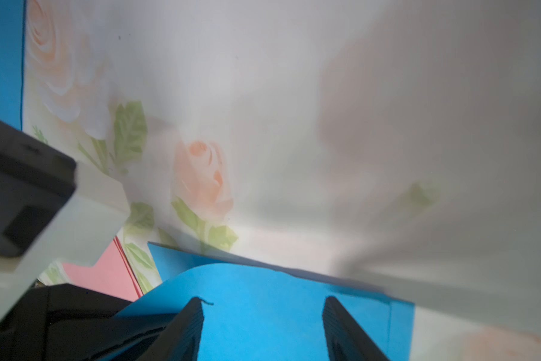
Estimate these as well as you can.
[request] How far left/right, up/down and in/out from the fingertips is the half-hidden bright blue paper sheet located at (263,320)?
[reply] left by 1 millimetre, down by 53 millimetres, forward by 26 millimetres
